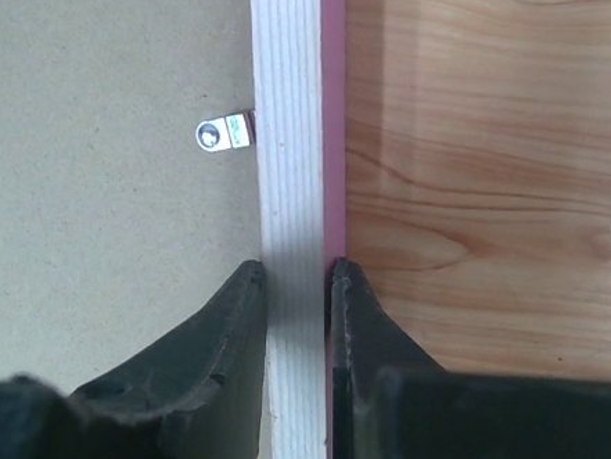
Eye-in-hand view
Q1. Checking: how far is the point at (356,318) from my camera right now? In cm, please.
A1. 10.3

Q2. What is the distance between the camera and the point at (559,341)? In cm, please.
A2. 14.5

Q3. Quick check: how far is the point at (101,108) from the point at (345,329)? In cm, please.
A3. 10.3

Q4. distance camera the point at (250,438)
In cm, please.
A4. 10.6

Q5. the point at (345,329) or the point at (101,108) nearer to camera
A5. point at (345,329)

